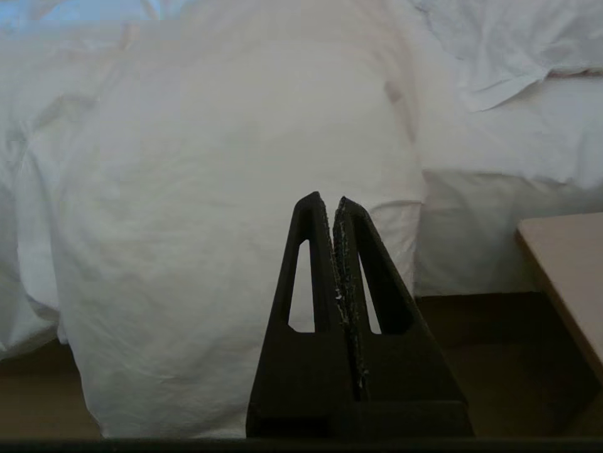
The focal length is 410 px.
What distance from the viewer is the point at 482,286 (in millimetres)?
606

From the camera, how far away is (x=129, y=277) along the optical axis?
39.9 cm

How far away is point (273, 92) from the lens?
43.4 cm

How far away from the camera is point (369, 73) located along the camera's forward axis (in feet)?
1.48

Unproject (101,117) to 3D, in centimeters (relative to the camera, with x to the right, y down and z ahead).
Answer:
(-21.2, -11.4, 43.0)

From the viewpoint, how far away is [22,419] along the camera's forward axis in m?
0.85

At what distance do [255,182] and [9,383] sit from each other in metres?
0.90

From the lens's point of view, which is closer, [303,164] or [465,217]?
[303,164]

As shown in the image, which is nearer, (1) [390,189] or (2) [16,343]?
(1) [390,189]

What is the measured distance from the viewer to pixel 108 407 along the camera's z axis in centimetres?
47.1

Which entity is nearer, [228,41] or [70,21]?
[228,41]

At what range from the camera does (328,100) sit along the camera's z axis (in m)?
0.43

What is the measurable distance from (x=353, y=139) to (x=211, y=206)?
0.516 feet

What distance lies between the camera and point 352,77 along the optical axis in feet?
1.46

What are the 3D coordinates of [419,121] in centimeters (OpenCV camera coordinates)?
(15.0, -13.4, 52.3)

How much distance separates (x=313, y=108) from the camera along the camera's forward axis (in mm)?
423

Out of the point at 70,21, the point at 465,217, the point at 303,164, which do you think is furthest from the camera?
the point at 70,21

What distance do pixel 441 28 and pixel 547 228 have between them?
0.46m

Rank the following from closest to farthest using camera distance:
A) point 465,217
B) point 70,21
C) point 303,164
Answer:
point 303,164 < point 465,217 < point 70,21

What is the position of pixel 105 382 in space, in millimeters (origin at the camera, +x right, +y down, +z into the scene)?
(-218, 174, 450)

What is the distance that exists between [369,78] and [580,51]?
0.32m

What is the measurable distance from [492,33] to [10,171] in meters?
0.65

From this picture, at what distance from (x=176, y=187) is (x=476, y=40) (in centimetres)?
49.5
